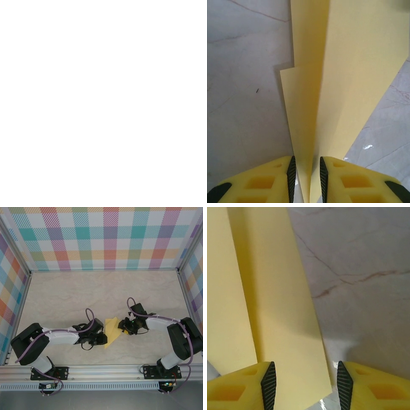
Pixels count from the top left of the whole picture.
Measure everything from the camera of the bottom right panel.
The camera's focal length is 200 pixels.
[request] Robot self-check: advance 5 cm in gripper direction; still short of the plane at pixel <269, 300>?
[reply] nope
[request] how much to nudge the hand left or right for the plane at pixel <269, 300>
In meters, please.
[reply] left 0.020
